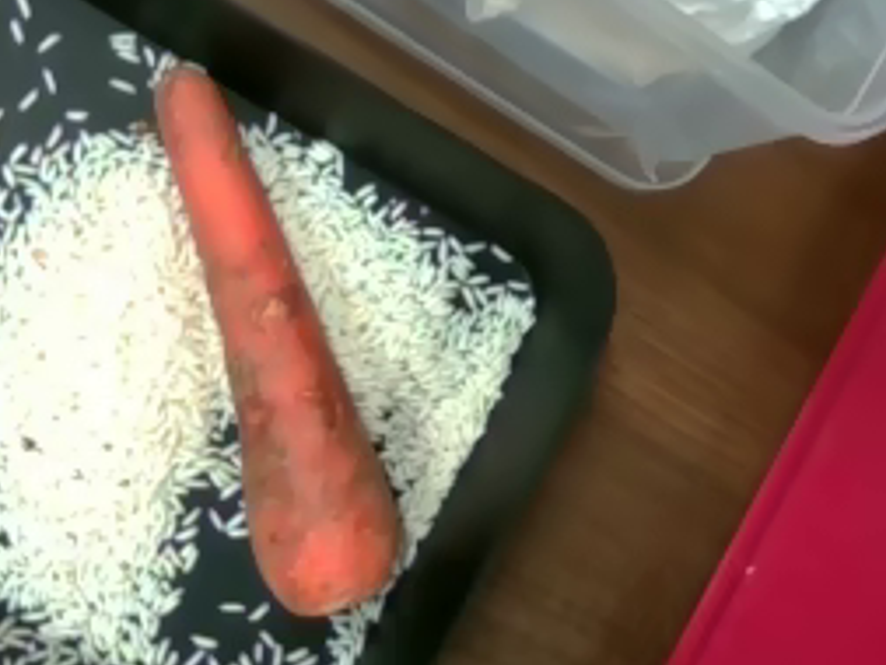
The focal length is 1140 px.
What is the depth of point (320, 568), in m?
0.277
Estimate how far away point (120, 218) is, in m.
0.302
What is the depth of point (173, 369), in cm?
30.3
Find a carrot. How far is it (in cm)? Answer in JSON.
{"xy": [316, 484], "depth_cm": 27.8}
